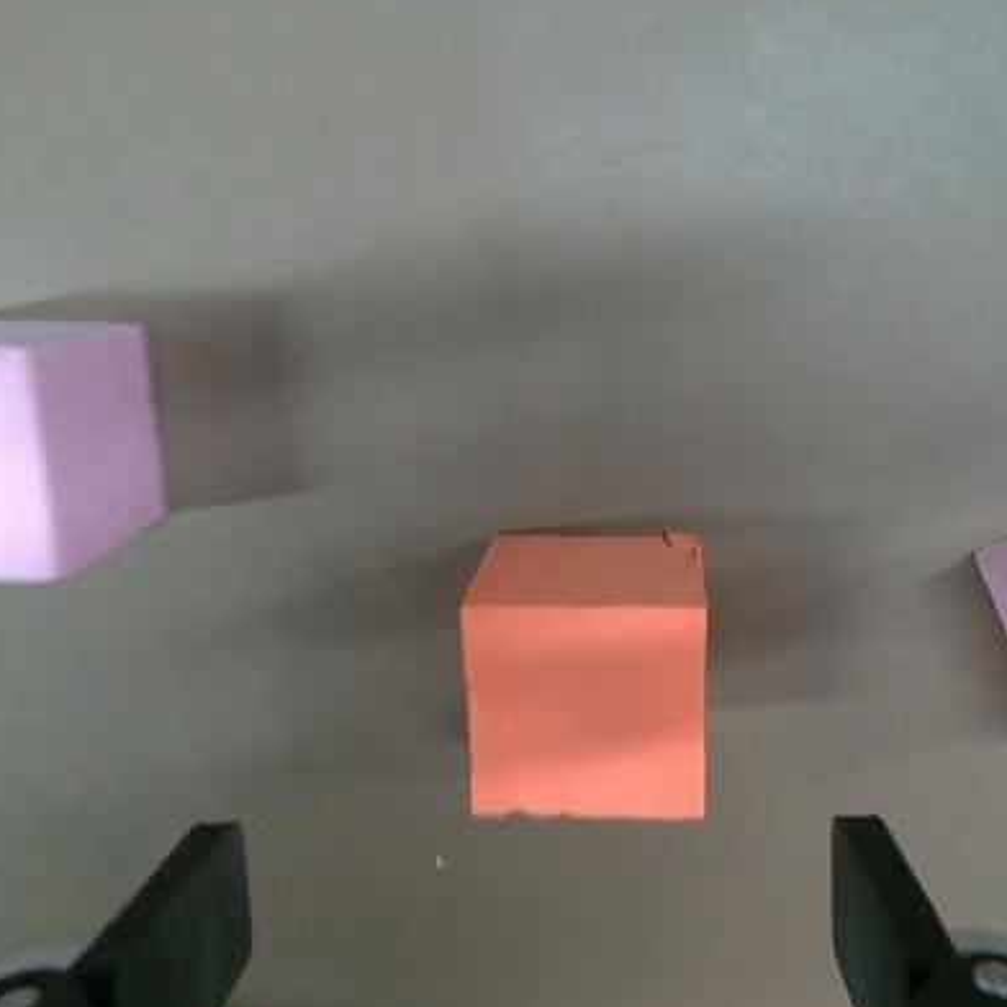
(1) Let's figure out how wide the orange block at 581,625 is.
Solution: Roughly 6.0 centimetres
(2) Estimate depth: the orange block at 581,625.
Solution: Roughly 24.7 centimetres
